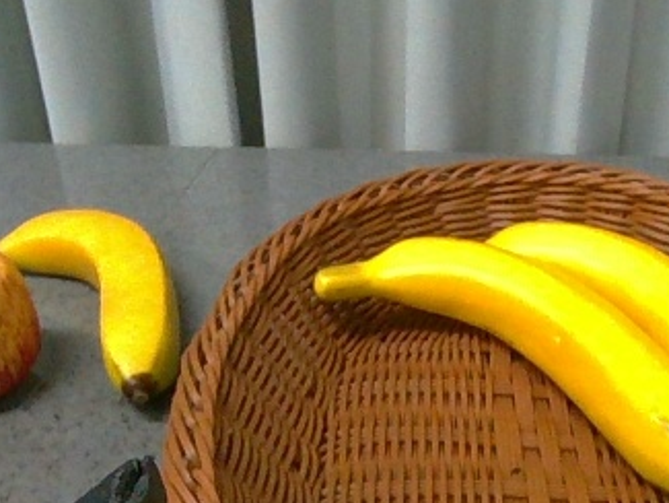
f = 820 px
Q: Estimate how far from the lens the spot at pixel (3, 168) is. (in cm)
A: ~63.5 centimetres
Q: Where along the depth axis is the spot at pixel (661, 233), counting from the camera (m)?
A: ~0.396 metres
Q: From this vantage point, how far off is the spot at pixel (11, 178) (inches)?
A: ~24.3 inches
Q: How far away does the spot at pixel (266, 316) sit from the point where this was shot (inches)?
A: ~13.0 inches
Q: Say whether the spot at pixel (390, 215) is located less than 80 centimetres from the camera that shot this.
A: yes
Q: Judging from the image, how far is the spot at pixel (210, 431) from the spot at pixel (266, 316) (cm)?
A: ~8.4 centimetres
